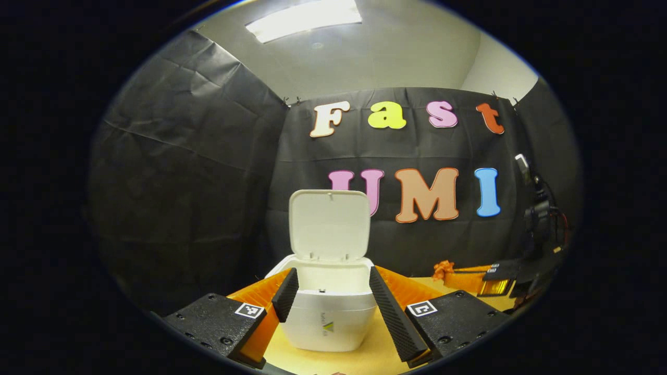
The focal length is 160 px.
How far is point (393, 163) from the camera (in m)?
0.834
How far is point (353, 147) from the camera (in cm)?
94.0
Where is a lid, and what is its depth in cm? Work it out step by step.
Position in the image: (330, 216)
Endpoints: (289, 224), (369, 226)
Size in pixels = sqrt((369 - 289)**2 + (226 - 224)**2) = 80 px
Physical size ~ 19.8 cm
Distance = focal length * physical size / size in pixels = 160 * 19.8 / 80 = 39.6 cm
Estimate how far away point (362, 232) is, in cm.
38.6
